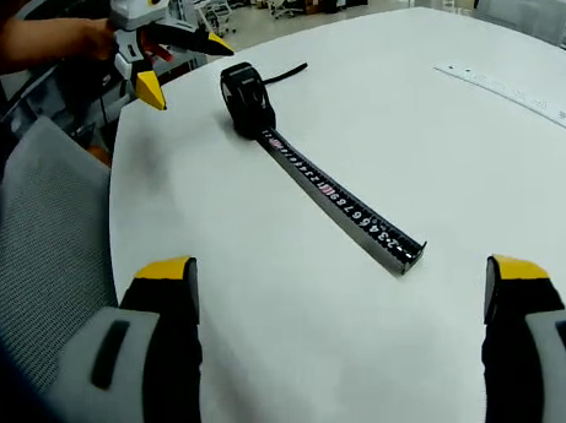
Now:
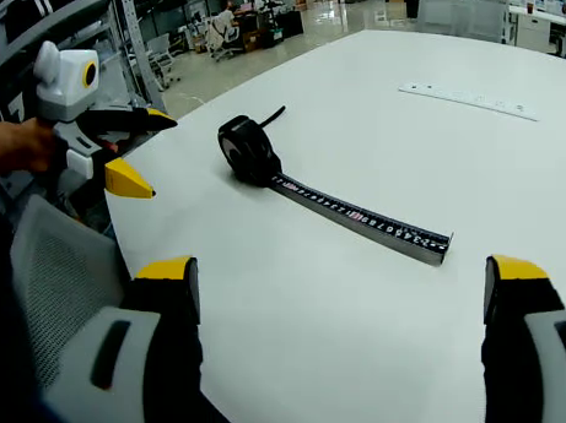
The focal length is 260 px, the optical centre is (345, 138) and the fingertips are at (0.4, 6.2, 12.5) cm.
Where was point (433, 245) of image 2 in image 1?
[400, 249]
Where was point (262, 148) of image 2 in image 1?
[253, 98]
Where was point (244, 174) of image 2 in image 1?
[237, 122]
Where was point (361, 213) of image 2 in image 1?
[333, 189]
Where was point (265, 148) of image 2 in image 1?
[258, 99]
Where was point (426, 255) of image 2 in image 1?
[388, 259]
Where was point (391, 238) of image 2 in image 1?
[354, 226]
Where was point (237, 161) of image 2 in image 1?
[231, 107]
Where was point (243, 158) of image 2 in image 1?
[235, 105]
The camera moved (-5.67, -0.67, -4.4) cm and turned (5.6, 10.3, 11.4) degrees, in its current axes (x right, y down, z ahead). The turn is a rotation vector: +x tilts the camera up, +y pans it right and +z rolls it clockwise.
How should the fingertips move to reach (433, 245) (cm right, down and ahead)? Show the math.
Match in image 1: (400, 249)
Lens distortion: too large to triangulate
Depth ≈ 21.5 cm
Right of the camera ≈ 8.1 cm
Down from the camera ≈ 9.8 cm
From the fingertips = (right, down, depth) - fingertips = (8.1, 9.8, 21.5) - (0.4, 6.2, 12.5) = (7.7, 3.6, 9.0) cm
Between the fingers? no
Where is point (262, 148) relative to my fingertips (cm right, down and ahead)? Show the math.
Match in image 1: (253, 98)
Lens distortion: small
With the camera's turn undone = (253, 98) rotated by (-5.6, -10.3, -11.4) degrees = (193, 147)
Disparity in x = 193 - 262 = -69 px
Pixels from centre = 193 - 345 = -152 px
Depth = (focal length × move right - pixels from centre × move ahead) / disparity = (260 × (-5.67) - (-152) × (-4.4)) / (-69) = (-1474.2 - 668.8) / (-69) = -2143 / (-69) = 31.1 cm
Right of the camera ≈ -10.3 cm
Down from the camera ≈ 1.2 cm
From the fingertips = (right, down, depth) - fingertips = (-10.3, 1.2, 31.1) - (0.4, 6.2, 12.5) = (-10.7, -5.0, 18.6) cm
Between the fingers? no
